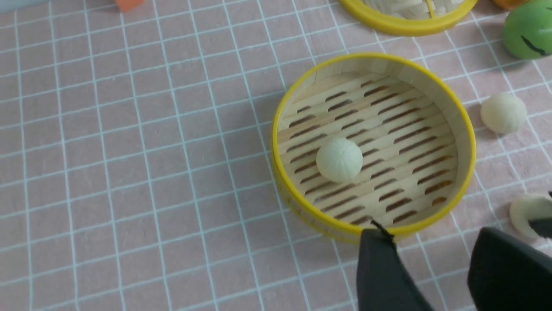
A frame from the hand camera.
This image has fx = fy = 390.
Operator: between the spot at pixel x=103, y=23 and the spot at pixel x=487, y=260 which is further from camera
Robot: The spot at pixel x=103, y=23.
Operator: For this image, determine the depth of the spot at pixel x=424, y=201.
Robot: About 424 millimeters.
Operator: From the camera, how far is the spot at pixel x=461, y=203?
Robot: About 473 millimeters.
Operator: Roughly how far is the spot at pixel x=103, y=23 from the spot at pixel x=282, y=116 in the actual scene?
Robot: About 299 millimeters.
